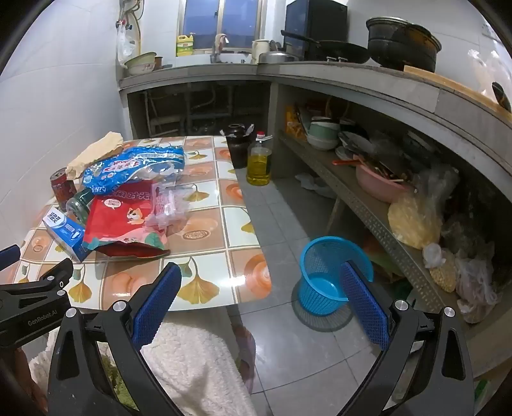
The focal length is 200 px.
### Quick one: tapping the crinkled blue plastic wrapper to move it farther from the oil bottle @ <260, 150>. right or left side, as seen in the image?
right

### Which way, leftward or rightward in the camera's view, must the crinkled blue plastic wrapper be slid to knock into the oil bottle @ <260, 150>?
rightward

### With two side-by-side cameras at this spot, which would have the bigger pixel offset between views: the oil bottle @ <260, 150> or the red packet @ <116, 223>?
the red packet

